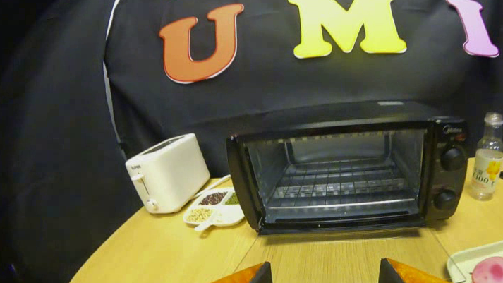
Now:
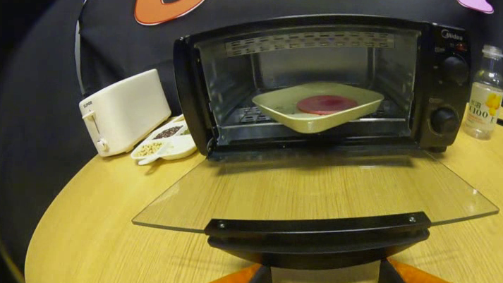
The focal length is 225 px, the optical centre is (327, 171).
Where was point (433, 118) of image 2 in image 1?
[436, 199]
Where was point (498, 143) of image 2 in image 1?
[499, 202]
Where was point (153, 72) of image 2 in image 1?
[192, 136]
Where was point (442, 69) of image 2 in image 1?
[443, 161]
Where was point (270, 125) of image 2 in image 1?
[307, 207]
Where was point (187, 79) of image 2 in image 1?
[240, 173]
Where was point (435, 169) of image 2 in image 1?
[437, 238]
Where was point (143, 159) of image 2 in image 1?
[197, 225]
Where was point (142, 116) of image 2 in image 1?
[186, 177]
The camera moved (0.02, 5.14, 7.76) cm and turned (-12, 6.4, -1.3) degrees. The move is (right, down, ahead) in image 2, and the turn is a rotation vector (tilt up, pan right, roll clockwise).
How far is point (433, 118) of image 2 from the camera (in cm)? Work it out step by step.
Match in image 1: (436, 199)
Lens distortion: too large to triangulate
Depth ≈ 22.2 cm
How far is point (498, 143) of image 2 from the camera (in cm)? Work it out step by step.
Match in image 1: (499, 202)
Lens distortion: too large to triangulate
Depth ≈ 30.2 cm
